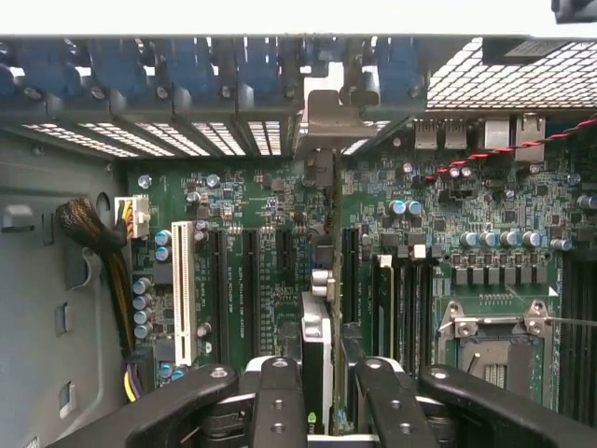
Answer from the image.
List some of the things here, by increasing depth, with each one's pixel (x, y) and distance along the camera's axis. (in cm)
black cable bundle: [77, 218]; 15.8 cm
green motherboard: [436, 267]; 23.4 cm

